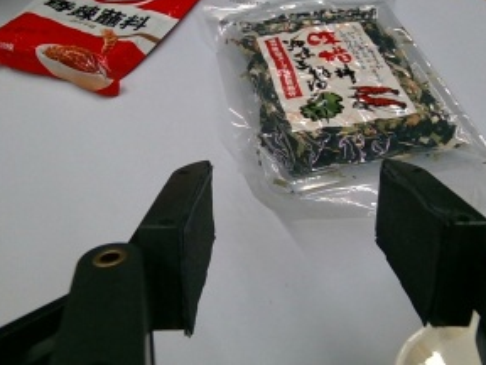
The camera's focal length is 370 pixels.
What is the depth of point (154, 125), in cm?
28.9
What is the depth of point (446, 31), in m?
0.356
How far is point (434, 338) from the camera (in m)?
0.192
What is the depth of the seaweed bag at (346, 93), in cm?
30.6
